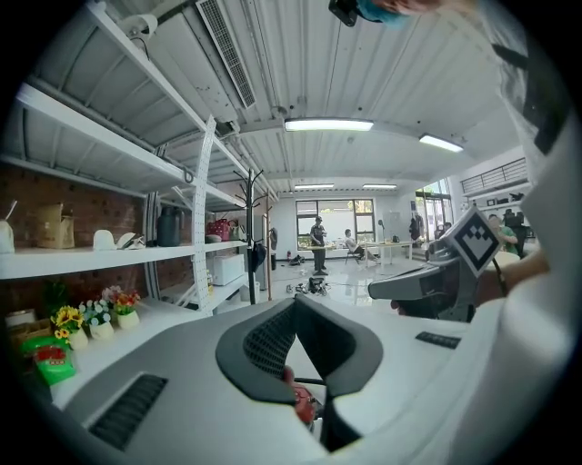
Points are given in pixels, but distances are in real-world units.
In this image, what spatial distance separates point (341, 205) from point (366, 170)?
72.28 inches

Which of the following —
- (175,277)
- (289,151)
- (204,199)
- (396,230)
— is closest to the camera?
(204,199)

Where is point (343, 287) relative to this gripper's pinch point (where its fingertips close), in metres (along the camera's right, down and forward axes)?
(0.978, 1.049, 2.407)

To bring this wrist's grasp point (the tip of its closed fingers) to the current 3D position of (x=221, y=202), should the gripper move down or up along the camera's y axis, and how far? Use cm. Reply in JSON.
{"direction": "up", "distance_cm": 36.5}

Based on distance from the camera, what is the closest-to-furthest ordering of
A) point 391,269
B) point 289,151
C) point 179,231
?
1. point 179,231
2. point 289,151
3. point 391,269

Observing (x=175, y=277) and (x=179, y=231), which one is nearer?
(x=179, y=231)

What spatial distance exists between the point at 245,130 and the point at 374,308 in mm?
3247

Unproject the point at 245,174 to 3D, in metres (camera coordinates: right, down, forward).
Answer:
(-0.578, -0.686, 1.515)

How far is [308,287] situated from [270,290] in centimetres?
95.5

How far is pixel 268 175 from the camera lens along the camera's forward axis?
11.993ft

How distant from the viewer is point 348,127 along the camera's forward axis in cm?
149.3

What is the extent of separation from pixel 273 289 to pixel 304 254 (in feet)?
8.669

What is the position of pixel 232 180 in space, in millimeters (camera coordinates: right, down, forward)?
(-826, -702, 1697)

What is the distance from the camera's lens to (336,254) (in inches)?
205.67

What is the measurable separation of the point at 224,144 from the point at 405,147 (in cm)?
357.0

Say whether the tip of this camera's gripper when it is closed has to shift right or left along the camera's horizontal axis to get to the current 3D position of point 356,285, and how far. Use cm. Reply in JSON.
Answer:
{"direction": "right", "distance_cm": 125.4}

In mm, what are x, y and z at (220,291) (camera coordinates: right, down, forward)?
(-635, 516, 1057)

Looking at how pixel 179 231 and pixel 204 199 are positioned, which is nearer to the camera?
pixel 179 231

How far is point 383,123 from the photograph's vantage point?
164.6 cm

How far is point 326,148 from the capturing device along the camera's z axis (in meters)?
2.591

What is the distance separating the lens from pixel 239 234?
145.1cm

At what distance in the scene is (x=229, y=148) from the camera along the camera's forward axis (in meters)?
1.811

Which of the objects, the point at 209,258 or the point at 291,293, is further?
the point at 291,293

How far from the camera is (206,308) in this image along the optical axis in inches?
29.54

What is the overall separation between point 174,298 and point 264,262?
1.753 m

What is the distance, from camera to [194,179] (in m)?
0.691

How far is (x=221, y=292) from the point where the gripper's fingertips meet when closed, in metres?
1.193
